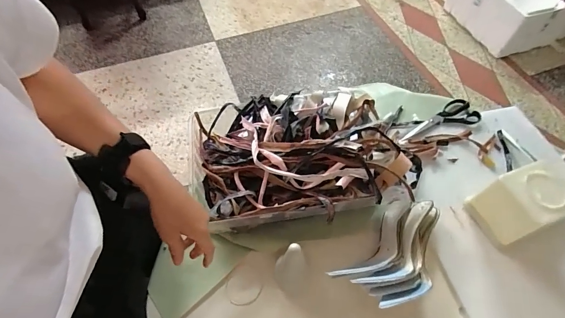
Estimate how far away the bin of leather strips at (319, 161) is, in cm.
61.1
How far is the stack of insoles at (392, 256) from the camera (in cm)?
54.7
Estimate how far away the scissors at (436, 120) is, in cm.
74.9
